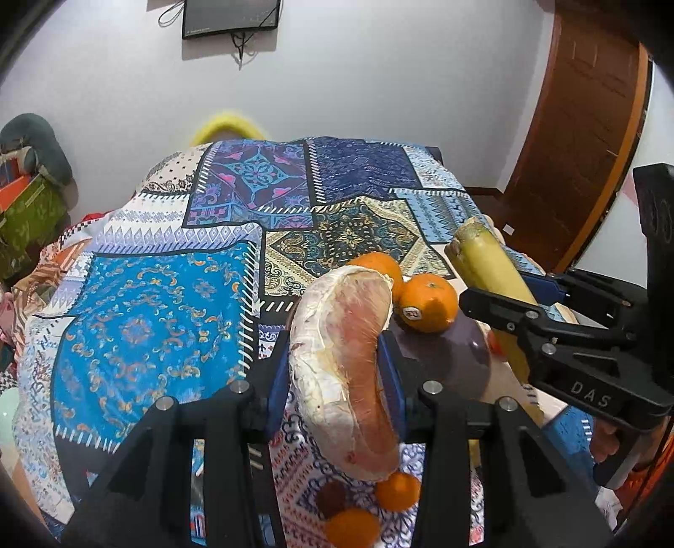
(1) Check which of the spot at pixel (517, 174) and the dark round plate at (447, 358) is farther from the camera. Return JSON.
Solution: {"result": "spot at pixel (517, 174)"}
(2) Check which of the patchwork bedspread at (168, 304) and the peeled pomelo wedge at (346, 366) is farther from the camera. Return JSON.
Solution: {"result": "patchwork bedspread"}
(3) Check which of the spot at pixel (494, 276) and the spot at pixel (505, 104) is farther from the camera. Return JSON.
Solution: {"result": "spot at pixel (505, 104)"}
